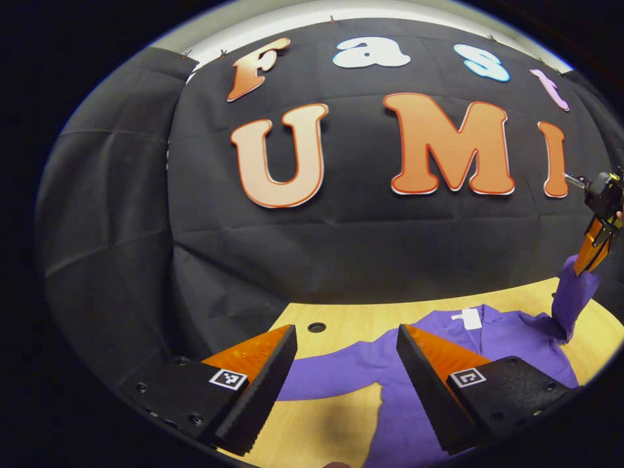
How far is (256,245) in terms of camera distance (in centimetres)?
69.8

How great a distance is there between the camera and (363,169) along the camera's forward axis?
1.682 feet

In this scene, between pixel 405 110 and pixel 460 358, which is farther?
pixel 405 110

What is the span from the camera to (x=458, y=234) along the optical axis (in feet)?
1.632

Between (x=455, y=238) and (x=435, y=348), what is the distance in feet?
1.792

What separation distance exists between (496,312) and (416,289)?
11.95 inches

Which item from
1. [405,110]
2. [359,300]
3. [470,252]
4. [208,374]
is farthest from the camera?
[359,300]

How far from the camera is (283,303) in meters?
0.809

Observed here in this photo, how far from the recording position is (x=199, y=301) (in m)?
0.741

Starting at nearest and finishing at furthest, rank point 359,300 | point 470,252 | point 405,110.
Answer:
point 405,110 < point 470,252 < point 359,300

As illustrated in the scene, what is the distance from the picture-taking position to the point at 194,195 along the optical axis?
2.191ft

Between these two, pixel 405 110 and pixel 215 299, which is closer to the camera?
pixel 405 110

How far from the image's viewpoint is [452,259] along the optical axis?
534 mm

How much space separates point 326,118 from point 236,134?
0.313m

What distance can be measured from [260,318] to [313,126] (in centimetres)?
83.5

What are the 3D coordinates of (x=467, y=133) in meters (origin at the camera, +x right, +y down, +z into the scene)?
(0.402, -0.318, 0.380)

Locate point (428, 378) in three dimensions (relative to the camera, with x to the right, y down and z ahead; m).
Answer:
(0.052, 0.080, 0.065)

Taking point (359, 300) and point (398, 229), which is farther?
point (359, 300)

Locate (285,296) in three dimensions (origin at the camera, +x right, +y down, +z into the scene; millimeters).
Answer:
(-110, 278, 789)

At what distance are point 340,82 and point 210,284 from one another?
36.72 inches

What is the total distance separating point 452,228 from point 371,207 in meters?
0.250

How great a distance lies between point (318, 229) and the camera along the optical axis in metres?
0.618

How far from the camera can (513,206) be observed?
39.6 centimetres
